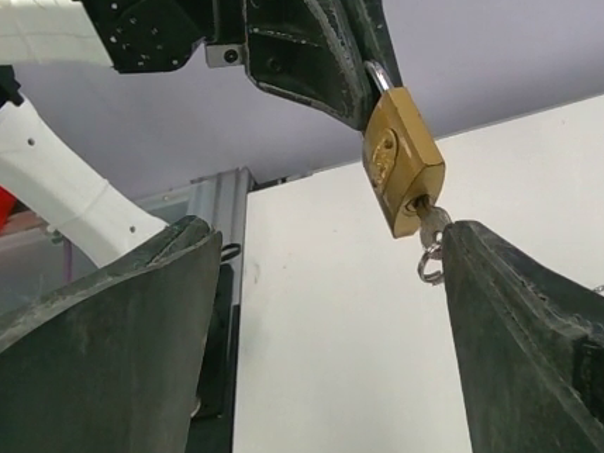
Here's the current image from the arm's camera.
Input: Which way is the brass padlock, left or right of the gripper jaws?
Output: Right.
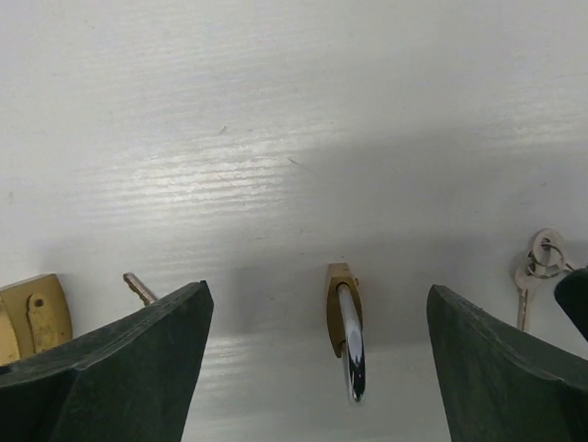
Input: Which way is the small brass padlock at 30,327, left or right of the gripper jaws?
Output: Left.
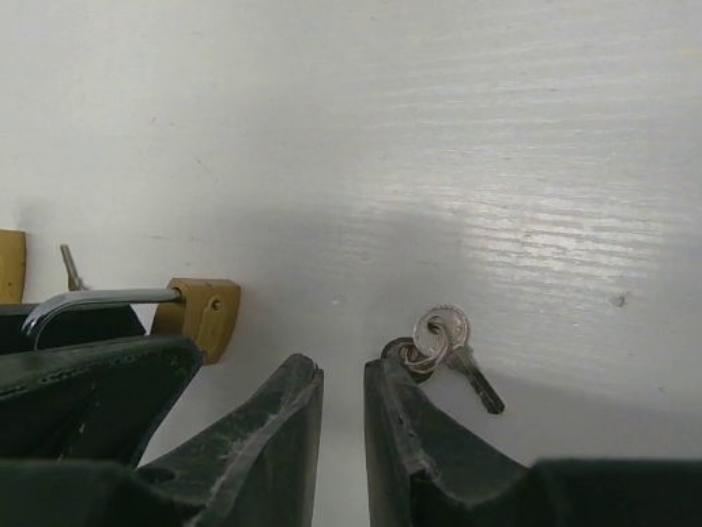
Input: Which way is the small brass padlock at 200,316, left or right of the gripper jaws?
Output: Left.
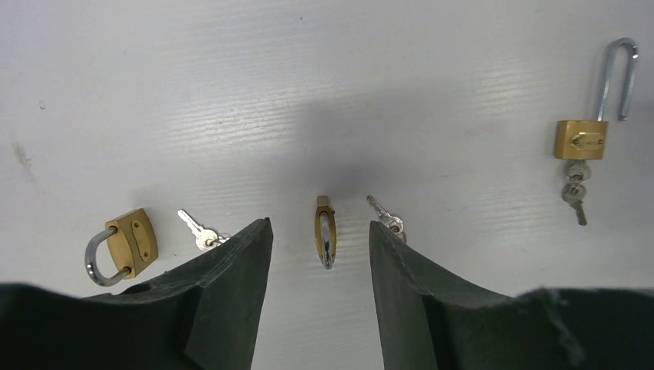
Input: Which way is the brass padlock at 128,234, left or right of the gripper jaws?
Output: Left.
